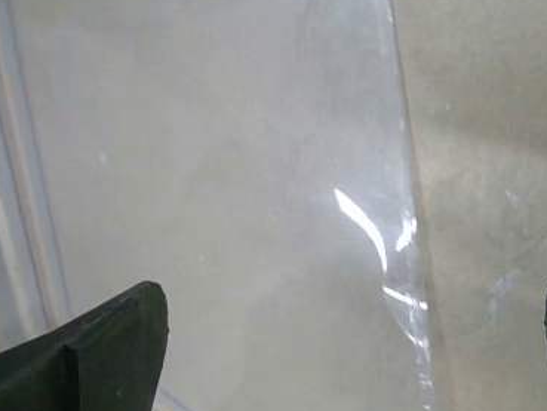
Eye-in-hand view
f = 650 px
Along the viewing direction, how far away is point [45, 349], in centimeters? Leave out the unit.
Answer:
10.5
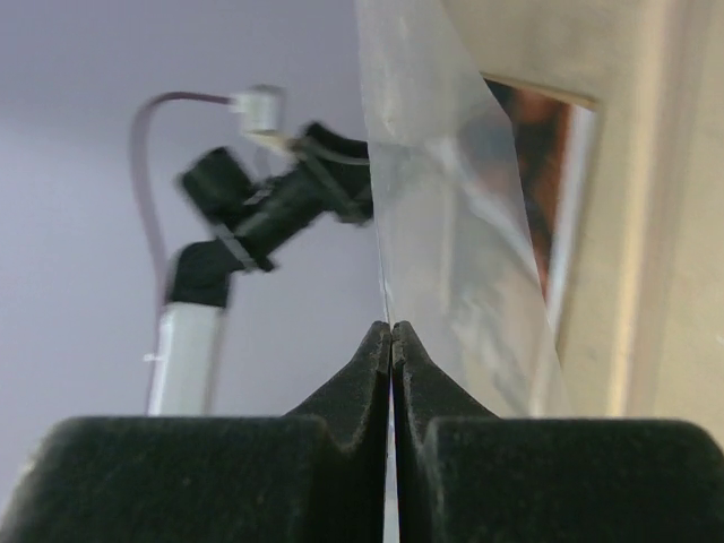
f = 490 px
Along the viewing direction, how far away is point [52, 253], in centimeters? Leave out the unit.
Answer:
70.0
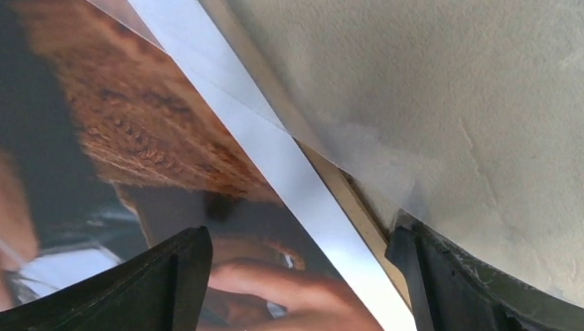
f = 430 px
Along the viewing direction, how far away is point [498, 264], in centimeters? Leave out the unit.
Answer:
14.9
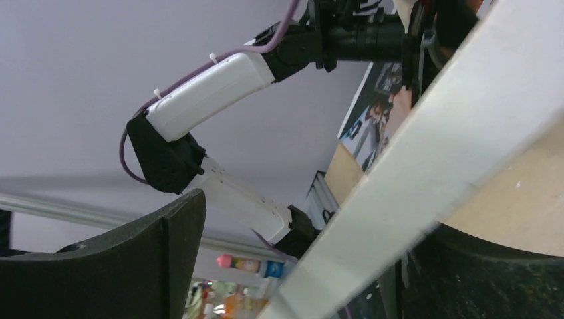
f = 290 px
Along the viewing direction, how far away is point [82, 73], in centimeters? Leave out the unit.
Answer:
65.7
